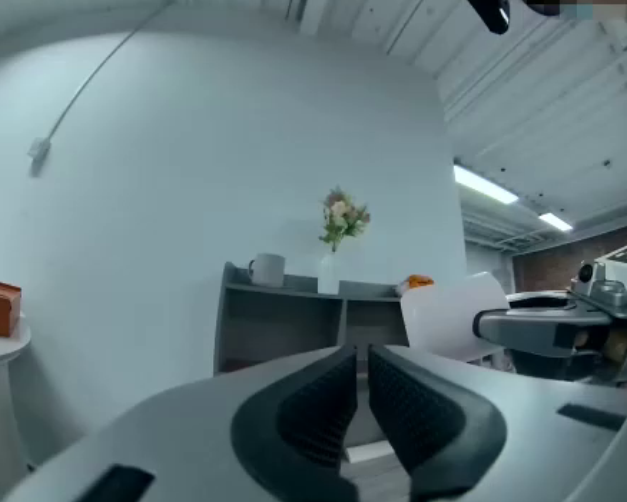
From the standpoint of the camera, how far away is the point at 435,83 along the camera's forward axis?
1.179m

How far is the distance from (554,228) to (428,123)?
4.163 m

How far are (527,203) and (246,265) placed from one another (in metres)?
3.806

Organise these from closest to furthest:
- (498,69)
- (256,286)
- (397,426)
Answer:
1. (397,426)
2. (256,286)
3. (498,69)

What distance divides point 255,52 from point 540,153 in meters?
2.848

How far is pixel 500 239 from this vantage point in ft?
10.529

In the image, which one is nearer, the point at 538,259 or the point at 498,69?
the point at 498,69

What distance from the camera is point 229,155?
757 mm

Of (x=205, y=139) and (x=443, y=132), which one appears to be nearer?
(x=205, y=139)

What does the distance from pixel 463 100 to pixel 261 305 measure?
2071 millimetres

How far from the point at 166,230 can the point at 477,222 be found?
3.801 m

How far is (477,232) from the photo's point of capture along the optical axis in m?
3.166

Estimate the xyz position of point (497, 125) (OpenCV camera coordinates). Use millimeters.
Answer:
(1669, -1198, 1353)

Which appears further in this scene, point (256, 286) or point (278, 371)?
point (256, 286)

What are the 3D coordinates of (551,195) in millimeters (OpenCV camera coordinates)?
(3480, -802, 1923)

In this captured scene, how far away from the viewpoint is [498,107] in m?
1.190

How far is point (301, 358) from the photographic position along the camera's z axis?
4.03 inches

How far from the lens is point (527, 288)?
3.392 metres

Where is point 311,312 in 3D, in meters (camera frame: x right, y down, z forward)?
(-0.010, 0.196, 0.689)

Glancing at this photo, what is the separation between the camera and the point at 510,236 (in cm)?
306.3

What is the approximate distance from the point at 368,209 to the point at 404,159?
0.367m

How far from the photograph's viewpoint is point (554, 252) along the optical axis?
282.4 centimetres

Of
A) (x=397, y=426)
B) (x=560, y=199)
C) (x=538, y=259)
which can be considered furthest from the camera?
(x=538, y=259)
